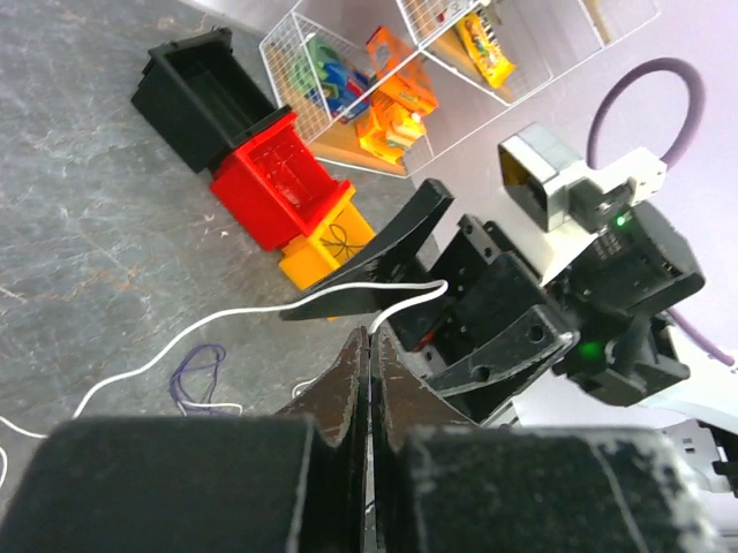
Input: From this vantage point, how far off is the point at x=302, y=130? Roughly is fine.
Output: 27 inches.
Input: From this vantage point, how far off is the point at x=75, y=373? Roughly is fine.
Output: 14 inches.
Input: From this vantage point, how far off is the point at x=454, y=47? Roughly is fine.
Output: 24 inches.
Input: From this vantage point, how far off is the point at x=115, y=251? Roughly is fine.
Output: 16 inches.
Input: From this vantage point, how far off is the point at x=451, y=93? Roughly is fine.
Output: 35 inches.
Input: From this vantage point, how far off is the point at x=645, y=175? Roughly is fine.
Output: 8 inches.
